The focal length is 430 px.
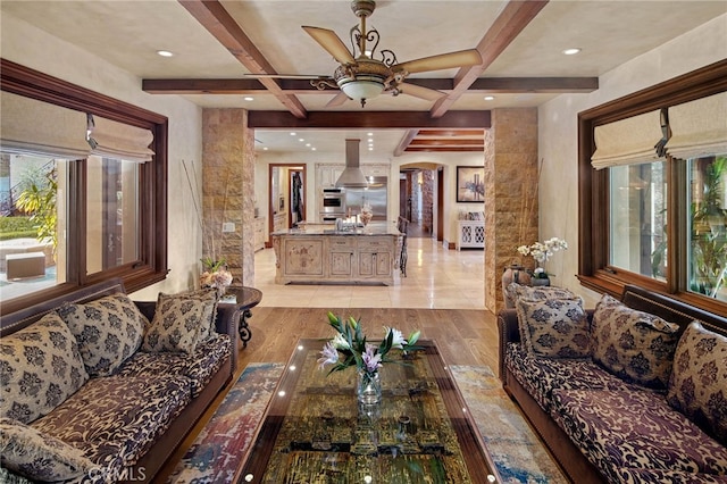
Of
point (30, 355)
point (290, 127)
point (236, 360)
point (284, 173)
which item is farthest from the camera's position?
point (284, 173)

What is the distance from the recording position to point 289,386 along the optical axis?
7.84 ft

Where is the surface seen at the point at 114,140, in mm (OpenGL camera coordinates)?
(-2085, 850, -3625)

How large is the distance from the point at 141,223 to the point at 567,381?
4018 mm

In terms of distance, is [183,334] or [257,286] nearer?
[183,334]

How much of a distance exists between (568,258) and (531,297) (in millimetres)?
1778

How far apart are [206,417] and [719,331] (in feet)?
9.99

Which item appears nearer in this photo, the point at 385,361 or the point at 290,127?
the point at 385,361

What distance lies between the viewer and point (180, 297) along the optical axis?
10.3 feet

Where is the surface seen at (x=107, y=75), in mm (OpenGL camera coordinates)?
(-2088, 1356, -3533)

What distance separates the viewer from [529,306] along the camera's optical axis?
293cm

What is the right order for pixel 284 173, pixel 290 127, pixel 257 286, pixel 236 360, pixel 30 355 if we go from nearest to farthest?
pixel 30 355
pixel 236 360
pixel 290 127
pixel 257 286
pixel 284 173

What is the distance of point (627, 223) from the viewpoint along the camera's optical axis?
3.94 m

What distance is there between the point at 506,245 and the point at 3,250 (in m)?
4.80

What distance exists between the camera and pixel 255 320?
16.8 feet

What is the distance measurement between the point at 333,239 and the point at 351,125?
2.30 meters

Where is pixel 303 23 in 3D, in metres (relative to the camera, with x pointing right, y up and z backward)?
(-0.38, 1.40, -2.78)

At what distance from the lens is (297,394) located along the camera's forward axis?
230cm

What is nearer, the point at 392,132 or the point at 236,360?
the point at 236,360

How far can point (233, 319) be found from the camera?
3.29m

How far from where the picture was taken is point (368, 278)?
23.8 ft

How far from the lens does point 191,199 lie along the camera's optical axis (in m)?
5.16

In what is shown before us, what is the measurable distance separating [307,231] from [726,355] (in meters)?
6.30
